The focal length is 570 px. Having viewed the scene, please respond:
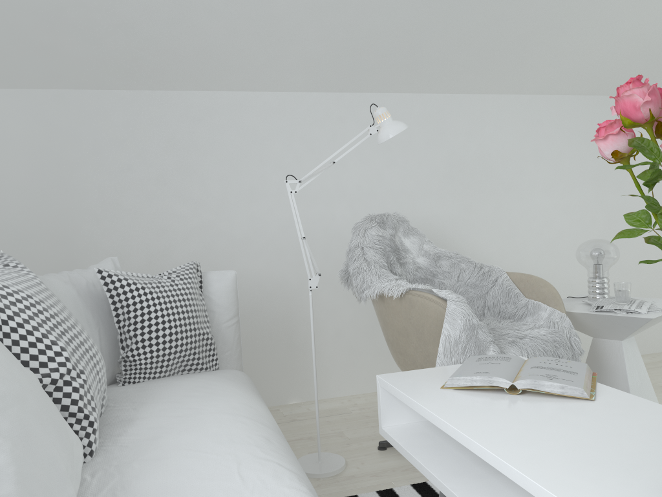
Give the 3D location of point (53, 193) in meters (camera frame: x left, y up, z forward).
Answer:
(1.30, 0.26, 2.68)

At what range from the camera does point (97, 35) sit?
2.46 metres

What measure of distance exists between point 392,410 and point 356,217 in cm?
166

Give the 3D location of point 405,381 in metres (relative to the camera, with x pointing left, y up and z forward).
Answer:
(-0.19, -0.34, 1.47)

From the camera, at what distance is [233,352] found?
221 cm

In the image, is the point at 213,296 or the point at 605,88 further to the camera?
the point at 605,88

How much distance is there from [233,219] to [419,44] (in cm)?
127

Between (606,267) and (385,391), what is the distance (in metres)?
1.53

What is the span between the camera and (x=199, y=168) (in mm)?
2856

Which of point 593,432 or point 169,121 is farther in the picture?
point 169,121

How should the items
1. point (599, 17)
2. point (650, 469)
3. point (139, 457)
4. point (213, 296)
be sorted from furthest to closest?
point (599, 17)
point (213, 296)
point (139, 457)
point (650, 469)

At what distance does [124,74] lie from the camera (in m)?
2.67

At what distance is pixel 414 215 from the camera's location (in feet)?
10.4

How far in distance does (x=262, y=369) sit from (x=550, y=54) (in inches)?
89.8

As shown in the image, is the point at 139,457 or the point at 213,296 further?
the point at 213,296

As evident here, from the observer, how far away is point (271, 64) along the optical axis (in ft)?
9.14

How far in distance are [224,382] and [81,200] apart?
4.56 feet

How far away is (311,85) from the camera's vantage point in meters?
2.96

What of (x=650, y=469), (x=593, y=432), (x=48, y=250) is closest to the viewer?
(x=650, y=469)

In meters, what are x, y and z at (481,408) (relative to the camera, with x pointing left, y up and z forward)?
(-0.32, -0.34, 1.23)

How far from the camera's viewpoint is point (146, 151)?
9.13ft

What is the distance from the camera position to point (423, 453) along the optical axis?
53.0 inches

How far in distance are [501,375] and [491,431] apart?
269 millimetres
